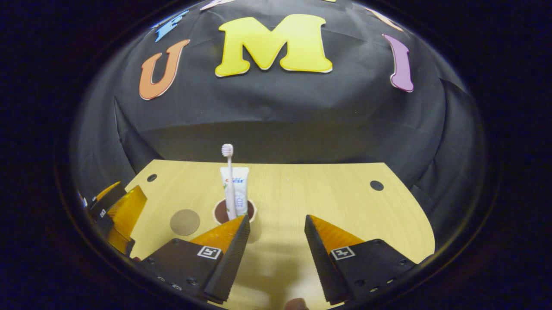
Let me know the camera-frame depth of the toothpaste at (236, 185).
~23.0 centimetres.

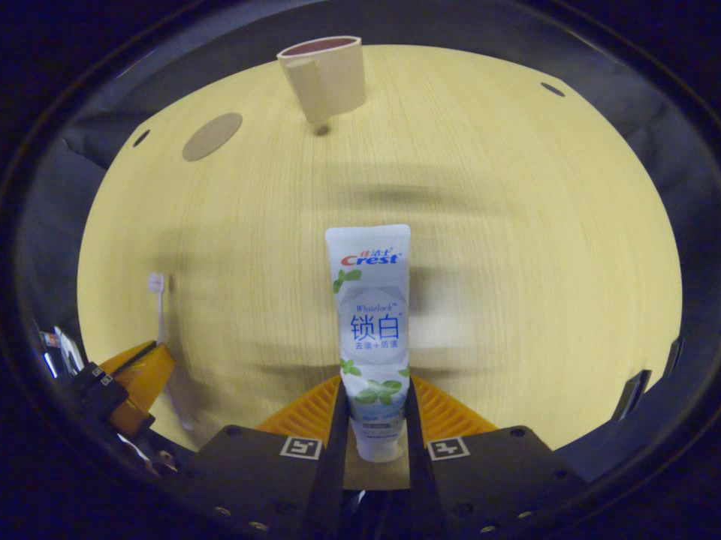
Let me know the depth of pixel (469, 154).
~16.7 centimetres.

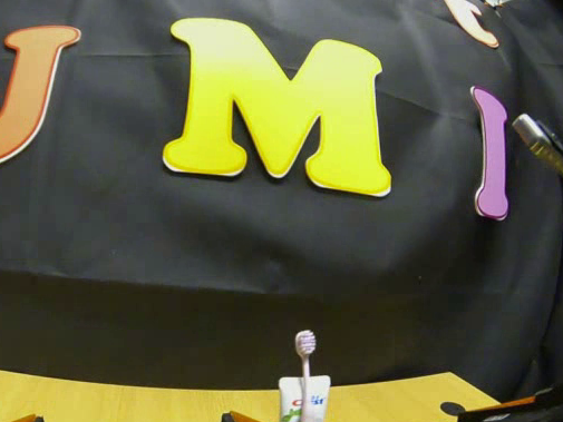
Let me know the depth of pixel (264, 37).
~55.6 centimetres.

